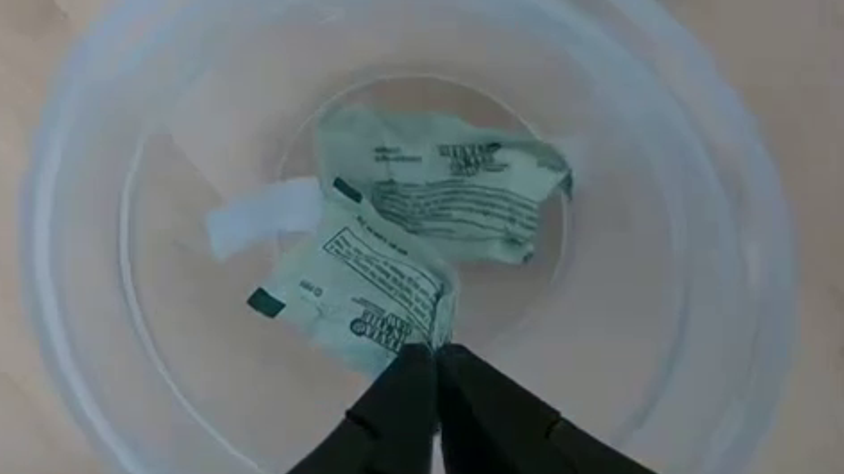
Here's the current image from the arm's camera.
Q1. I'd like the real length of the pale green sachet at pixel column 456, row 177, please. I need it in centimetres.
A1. I'd say 4.6 centimetres.

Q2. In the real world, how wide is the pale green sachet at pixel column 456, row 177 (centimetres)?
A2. It measures about 2.5 centimetres.

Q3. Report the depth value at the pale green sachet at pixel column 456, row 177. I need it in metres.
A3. It's about 0.114 metres away.

